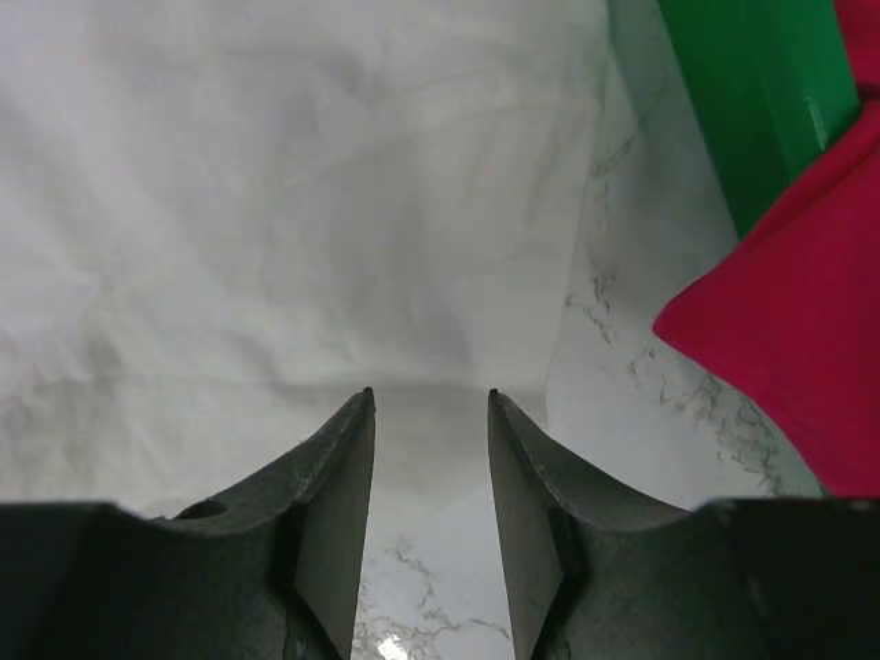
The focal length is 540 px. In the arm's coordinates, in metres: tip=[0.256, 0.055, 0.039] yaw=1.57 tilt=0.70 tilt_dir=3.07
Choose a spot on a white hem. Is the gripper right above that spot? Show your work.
White hem: pixel (547, 369)
Where the gripper would land: (426, 380)
Gap right in the image ≈ 0.041 m
Gap up in the image ≈ 0.002 m
Image right, in the arm's axes = (cos(yaw), sin(yaw)) = (cos(1.57), sin(1.57)) = (0.001, 1.000)
Image up, in the arm's axes = (-sin(yaw), cos(yaw)) = (-1.000, 0.001)
Move = gap right * image right + gap up * image up = 0.041 * (0.001, 1.000) + 0.002 * (-1.000, 0.001) = (-0.002, 0.041) m
Goal = tip + move = (0.256, 0.055) + (-0.002, 0.041) = (0.254, 0.096) m
Distance to move = sqrt((-0.002)^2 + 0.041^2) = 0.041 m
Lined up (within 0.02 m)? 0.041 >= 0.02, so no
